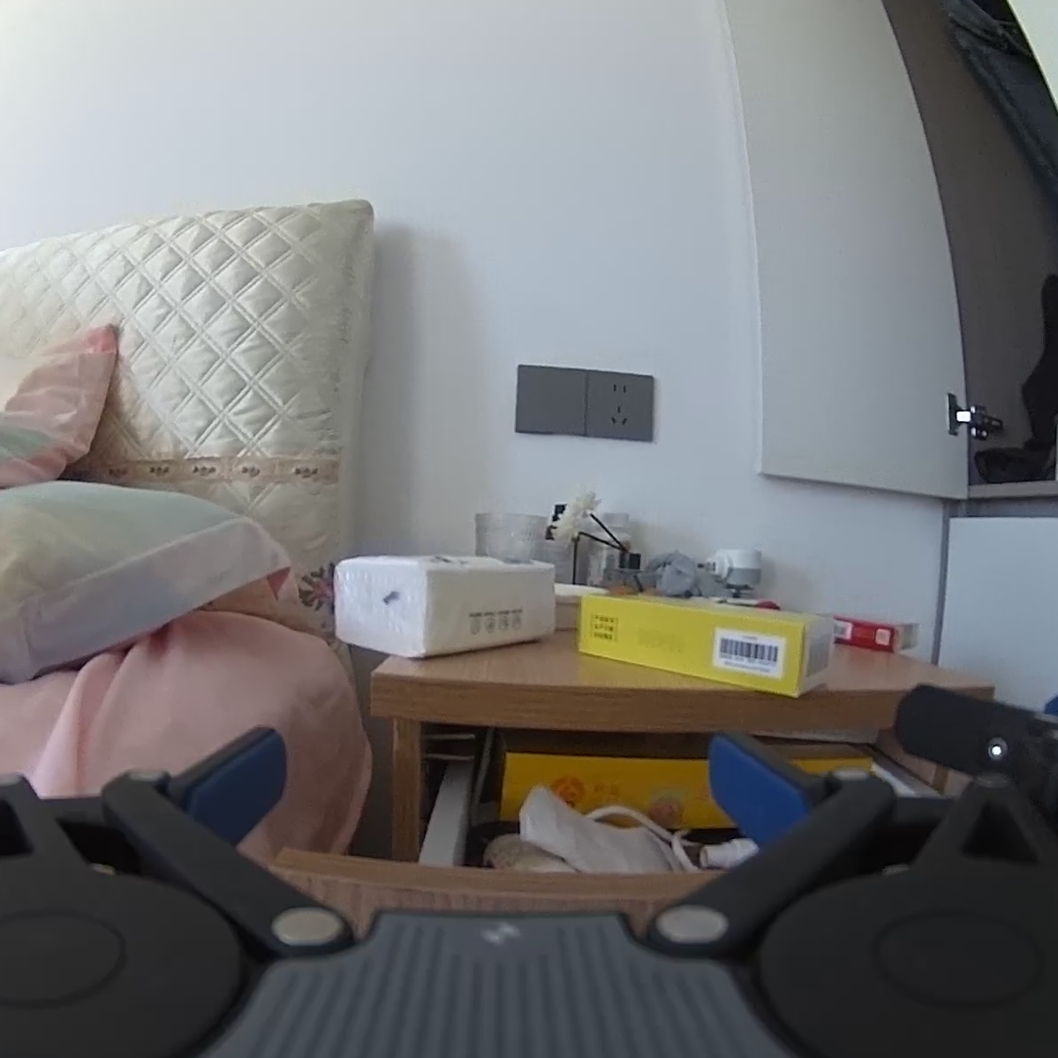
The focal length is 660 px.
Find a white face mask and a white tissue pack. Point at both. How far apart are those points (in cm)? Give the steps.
White face mask: pixel (582, 836), depth ≈ 34.7 cm
White tissue pack: pixel (443, 602), depth ≈ 38.6 cm
Difference in the image plane ≈ 15.3 cm
Depth difference = 38.6 − 34.7 = 3.9 cm
Total distance = √(difference in the image plane² + depth difference²) = √(15.3² + 3.9²) = 15.8 cm
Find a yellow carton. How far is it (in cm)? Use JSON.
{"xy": [704, 643], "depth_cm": 36.4}
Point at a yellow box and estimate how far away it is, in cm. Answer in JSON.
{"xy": [624, 779], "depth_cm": 39.0}
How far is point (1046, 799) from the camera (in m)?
0.095
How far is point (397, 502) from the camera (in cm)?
77.8
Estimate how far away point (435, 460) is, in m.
0.777
